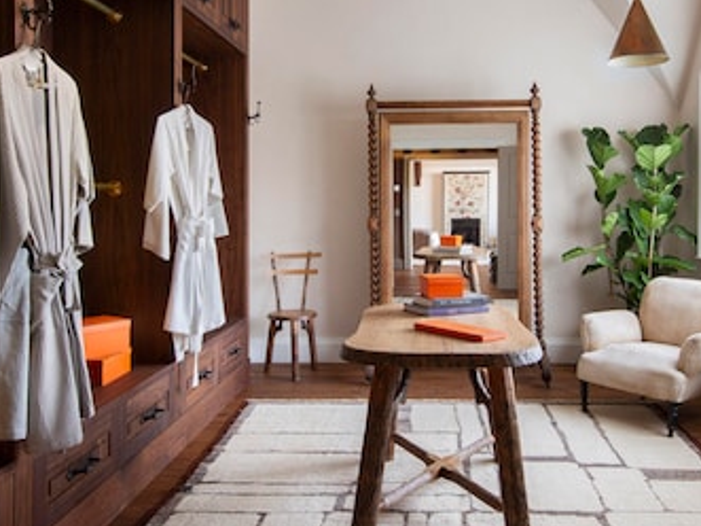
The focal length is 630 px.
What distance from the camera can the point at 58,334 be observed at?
201cm

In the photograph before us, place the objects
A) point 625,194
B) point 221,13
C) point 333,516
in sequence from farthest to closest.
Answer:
point 625,194
point 221,13
point 333,516

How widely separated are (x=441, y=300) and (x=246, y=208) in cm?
201

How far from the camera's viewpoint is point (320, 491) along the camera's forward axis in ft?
8.93

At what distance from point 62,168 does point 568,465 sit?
7.92 feet

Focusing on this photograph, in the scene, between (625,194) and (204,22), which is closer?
(204,22)

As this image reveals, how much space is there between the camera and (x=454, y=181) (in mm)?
4554

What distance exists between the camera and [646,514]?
2.41 metres

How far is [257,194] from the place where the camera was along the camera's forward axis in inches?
195

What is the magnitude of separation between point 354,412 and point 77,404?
192 centimetres

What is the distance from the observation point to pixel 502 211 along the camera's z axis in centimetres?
454

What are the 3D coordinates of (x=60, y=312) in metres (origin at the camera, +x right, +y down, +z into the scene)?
(-0.87, 0.14, 2.03)

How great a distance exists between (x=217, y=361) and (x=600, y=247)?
2.75 metres

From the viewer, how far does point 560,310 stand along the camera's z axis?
4.74 meters

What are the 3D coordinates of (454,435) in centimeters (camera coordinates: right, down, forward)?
(54, 88, 326)

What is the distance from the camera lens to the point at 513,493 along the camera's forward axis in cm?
211

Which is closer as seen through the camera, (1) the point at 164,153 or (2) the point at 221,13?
(1) the point at 164,153

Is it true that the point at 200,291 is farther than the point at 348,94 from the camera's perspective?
No

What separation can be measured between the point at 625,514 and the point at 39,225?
90.5 inches

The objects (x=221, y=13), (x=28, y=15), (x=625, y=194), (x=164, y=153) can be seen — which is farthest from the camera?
(x=625, y=194)

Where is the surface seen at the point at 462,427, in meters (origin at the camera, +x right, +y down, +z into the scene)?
(0.61, 0.87, 3.38)

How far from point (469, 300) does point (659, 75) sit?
2873mm

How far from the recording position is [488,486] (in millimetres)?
2709
